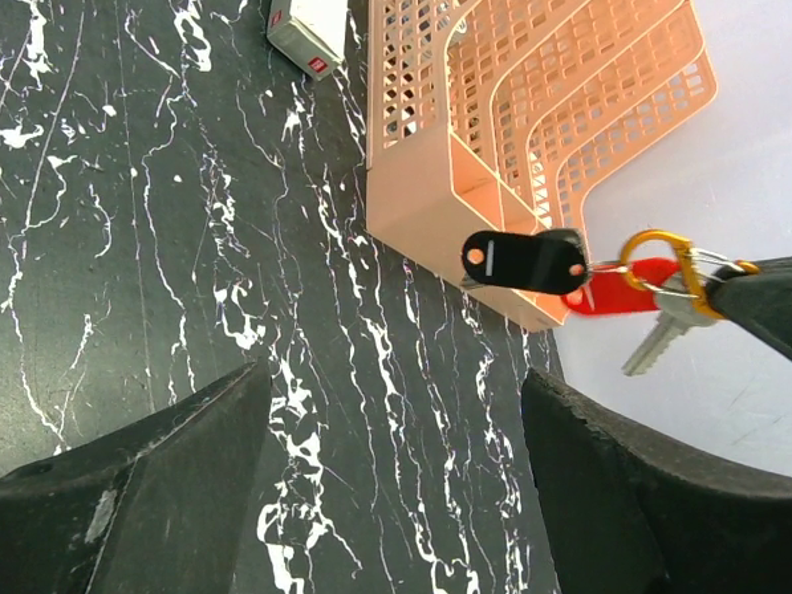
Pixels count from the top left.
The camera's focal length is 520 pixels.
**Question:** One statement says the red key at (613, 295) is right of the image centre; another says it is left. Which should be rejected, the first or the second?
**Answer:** the second

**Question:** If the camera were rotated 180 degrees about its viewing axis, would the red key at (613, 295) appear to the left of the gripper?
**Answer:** yes

